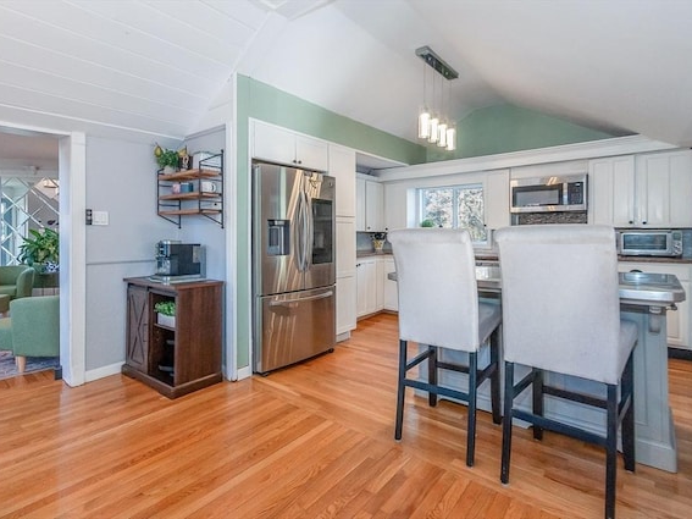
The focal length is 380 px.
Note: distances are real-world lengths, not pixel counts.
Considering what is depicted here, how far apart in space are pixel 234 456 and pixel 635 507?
1.90m

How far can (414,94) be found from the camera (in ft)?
15.9

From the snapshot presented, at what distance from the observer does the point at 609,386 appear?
1.61 m

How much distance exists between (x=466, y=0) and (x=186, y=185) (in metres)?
2.48

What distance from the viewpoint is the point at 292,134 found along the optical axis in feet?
11.9

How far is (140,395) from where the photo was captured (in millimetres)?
2859

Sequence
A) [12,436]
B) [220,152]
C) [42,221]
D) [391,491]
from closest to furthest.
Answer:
[391,491] → [12,436] → [220,152] → [42,221]

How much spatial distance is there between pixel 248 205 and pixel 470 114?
13.2 feet

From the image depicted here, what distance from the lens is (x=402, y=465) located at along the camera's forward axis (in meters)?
1.98

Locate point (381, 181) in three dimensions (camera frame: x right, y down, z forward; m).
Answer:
(0.54, -1.20, 5.85)

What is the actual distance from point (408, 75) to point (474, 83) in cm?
94

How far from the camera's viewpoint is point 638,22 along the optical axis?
181 cm

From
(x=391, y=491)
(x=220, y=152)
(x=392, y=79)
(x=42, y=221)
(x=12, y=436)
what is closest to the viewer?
(x=391, y=491)

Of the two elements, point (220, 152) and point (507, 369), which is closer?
point (507, 369)

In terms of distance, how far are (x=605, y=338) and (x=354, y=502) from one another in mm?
1304

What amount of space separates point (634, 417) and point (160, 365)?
10.7ft

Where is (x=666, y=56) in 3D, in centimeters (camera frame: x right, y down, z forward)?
(168, -106, 200)

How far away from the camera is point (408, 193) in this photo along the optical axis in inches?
226

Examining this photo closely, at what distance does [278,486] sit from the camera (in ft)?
5.95

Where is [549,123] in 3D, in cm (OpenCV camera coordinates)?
(267, -177, 499)

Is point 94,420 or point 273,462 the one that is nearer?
point 273,462

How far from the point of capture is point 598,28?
1995mm

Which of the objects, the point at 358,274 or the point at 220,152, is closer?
the point at 220,152
